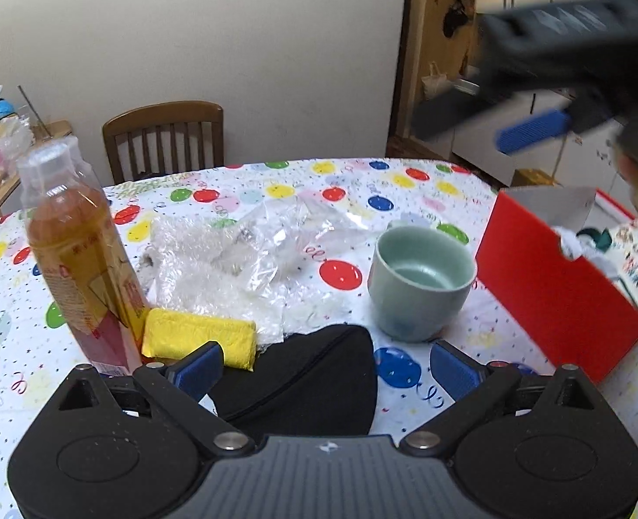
> Tell me by how much point (452, 54) is farther from the camera than point (350, 397).
[1] 1.09 m
[2] 4.62 m
[3] 2.24 m
[3] 2.24 m
> how far past point (330, 280) is point (409, 50), depth-wise
[1] 1.54 m
[2] 2.22 m
[2] 2.22 m
> How far is point (201, 256) from me, looking through this camera?
[1] 0.48 m
[2] 0.31 m
[2] 0.31 m
> Camera distance of point (380, 128)?
[1] 0.77 m
[2] 1.33 m
[3] 2.30 m
[4] 3.96 m
[2] 1.33 m
> So how far away from us is point (492, 134) in this picture?
[1] 1.02 m
[2] 4.14 m
[3] 2.05 m
[4] 8.37 m
[3] 2.05 m
> Estimate the real-world distance between point (409, 50) and point (201, 256).
[1] 1.72 m
[2] 10.58 m
[3] 3.15 m
[4] 5.77 m
[3] 3.15 m
> How far is point (492, 134) located from point (330, 280)?
[1] 1.43 m
[2] 2.34 m
[2] 2.34 m
